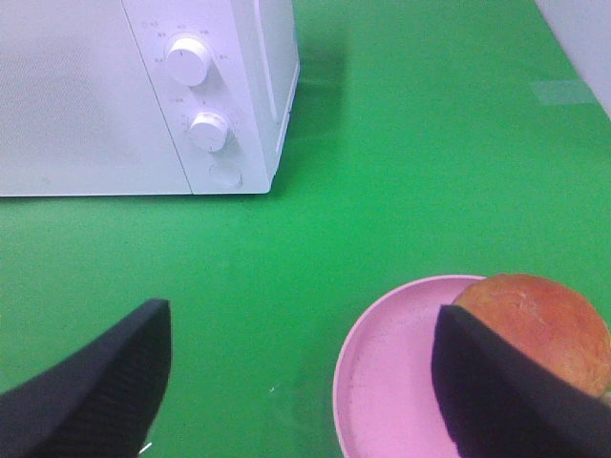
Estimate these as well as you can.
(1) What's the lateral misalignment of the round button at x=187, y=56 relative to the jaws? (in centimetres)
Solution: left 9.5 cm
(2) Is the round pink plate at x=387, y=414 on the gripper's right or left side?
Solution: right
(3) what depth is the round button at x=187, y=56 at
(in centimetres)
Solution: 41.4 cm
